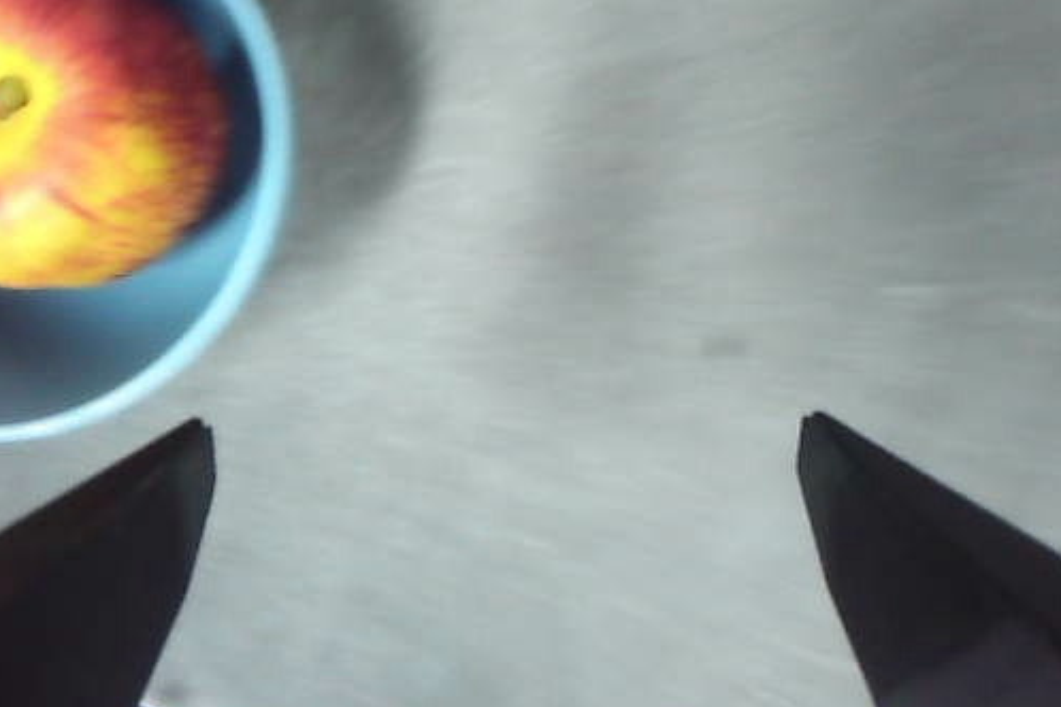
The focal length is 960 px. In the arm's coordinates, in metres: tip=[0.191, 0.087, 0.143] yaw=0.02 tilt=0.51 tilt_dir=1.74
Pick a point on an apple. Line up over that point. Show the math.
Apple: pixel (28, 118)
Spot straight below the gripper: (546, 397)
Error right in the image ≈ -0.098 m
Error up in the image ≈ 0.055 m
Image right, in the arm's axes = (cos(yaw), sin(yaw)) = (cos(0.02), sin(0.02)) = (1.000, 0.020)
Image up, in the arm's axes = (-sin(yaw), cos(yaw)) = (-0.020, 1.000)
Move = error right × image right + error up × image up = -0.098 × (1.000, 0.020) + 0.055 × (-0.020, 1.000) = (-0.099, 0.053) m
Target = tip + move = (0.191, 0.087) + (-0.099, 0.053) = (0.092, 0.140) m
Distance to move = √((-0.099)² + 0.053²) = 0.112 m
Lined up already (within 0.02 m)? 0.112 ≥ 0.02, so no
